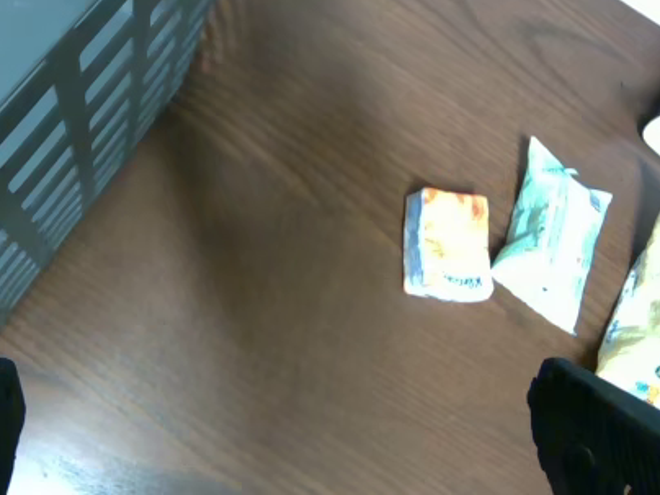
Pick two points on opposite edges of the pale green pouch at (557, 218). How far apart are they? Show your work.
Real size ~ 10.9 cm
Edges: (531, 308), (572, 170)
Size in the image = sqrt((572 - 531)**2 + (308 - 170)**2) = 144 px
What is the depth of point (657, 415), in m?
0.069
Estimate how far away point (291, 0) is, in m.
0.423
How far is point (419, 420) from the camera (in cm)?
35.1
